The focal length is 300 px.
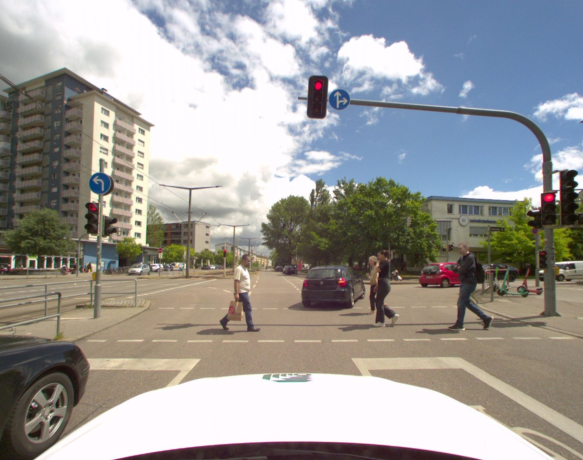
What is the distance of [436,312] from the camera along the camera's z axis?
338 inches

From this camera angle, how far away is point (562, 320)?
22.8 feet

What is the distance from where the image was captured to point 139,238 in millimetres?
70382

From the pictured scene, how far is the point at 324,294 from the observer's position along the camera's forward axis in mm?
9364

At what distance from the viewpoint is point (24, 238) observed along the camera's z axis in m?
39.7

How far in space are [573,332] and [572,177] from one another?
3917mm

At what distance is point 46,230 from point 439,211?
53.5 meters

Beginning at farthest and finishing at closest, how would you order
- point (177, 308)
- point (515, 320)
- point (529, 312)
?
point (177, 308) → point (529, 312) → point (515, 320)

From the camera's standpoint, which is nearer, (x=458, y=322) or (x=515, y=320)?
(x=458, y=322)

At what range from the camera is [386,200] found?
3537cm

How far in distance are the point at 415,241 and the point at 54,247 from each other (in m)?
47.8

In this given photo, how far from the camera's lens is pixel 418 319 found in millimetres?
7646

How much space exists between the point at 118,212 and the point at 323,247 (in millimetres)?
48052

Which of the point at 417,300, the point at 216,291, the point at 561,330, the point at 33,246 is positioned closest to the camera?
the point at 561,330

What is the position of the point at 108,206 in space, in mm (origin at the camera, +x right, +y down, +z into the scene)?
(-38897, -4785, 63487)

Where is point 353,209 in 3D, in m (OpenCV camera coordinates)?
(8.09, -2.48, 39.79)

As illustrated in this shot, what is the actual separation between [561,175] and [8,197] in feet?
303

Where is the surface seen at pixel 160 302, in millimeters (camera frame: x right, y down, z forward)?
(-5025, 2762, 11187)

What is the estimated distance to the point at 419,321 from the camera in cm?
738

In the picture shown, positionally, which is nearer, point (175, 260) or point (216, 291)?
point (216, 291)

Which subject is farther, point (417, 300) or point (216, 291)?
point (216, 291)

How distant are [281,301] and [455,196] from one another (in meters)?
38.5

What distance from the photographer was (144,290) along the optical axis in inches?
654
